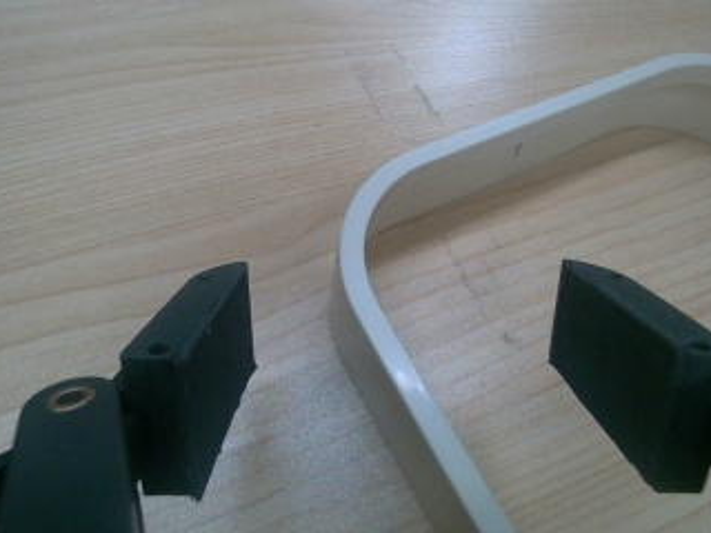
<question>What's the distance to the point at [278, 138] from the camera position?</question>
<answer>17.7 cm</answer>
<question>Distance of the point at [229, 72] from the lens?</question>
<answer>19.4 cm</answer>
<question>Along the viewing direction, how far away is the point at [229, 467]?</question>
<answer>12.1 cm</answer>
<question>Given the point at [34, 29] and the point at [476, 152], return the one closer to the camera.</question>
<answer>the point at [476, 152]</answer>
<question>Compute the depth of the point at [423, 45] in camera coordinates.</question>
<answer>21.1 cm</answer>
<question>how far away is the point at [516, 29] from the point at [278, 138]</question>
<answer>12.8 cm</answer>
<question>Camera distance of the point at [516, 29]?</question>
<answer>22.1 cm</answer>
